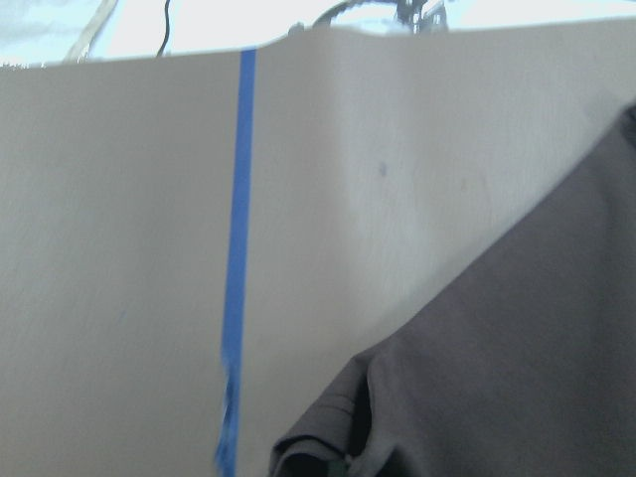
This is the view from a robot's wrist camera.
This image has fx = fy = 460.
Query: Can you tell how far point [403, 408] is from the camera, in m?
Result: 0.189
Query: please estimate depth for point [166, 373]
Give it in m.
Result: 0.221
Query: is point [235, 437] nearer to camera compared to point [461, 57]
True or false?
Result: true
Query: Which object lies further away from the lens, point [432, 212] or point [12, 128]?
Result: point [12, 128]
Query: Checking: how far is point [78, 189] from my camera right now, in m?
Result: 0.278
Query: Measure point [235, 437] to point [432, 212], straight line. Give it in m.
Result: 0.150
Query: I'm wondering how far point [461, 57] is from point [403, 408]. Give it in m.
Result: 0.228
